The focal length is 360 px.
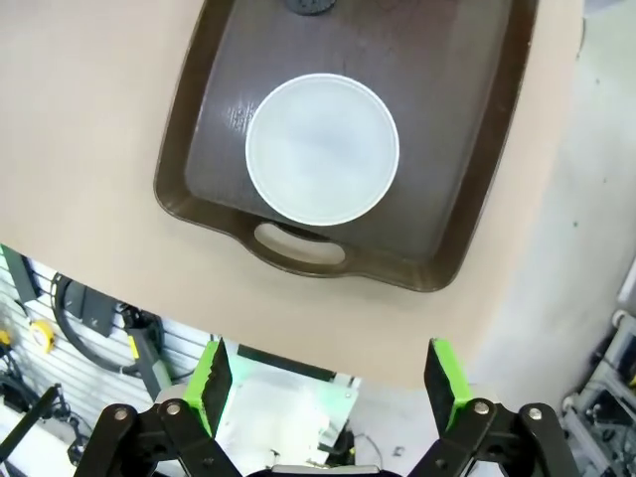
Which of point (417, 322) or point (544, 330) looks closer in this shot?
point (417, 322)

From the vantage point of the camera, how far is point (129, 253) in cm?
34.9

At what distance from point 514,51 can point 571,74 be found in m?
0.08

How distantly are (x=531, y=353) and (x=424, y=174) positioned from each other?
1.44 m

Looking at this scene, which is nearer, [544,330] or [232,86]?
[232,86]

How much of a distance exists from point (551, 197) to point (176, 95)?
1.33m

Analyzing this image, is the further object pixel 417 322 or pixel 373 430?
pixel 373 430

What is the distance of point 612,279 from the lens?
1232 mm

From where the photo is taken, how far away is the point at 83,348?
56.1cm

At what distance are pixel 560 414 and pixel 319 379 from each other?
170.1cm

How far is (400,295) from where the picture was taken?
1.130ft

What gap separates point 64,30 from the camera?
11.07 inches

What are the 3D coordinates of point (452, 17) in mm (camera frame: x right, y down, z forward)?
(121, -207, 265)

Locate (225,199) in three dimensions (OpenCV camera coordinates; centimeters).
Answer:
(-8.7, -4.3, 32.6)

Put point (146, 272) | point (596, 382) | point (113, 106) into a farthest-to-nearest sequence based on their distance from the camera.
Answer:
1. point (596, 382)
2. point (146, 272)
3. point (113, 106)

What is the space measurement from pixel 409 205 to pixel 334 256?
0.08 m

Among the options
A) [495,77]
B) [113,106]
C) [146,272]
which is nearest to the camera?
[495,77]

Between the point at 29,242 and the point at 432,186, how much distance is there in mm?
477

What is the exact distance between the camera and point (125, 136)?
31.4 centimetres

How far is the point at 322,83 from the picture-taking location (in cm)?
24.8

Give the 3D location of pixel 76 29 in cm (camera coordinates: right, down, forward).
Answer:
(-27.0, -24.1, 28.2)

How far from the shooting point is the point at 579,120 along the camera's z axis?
106.2 centimetres

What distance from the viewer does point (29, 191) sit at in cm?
33.6
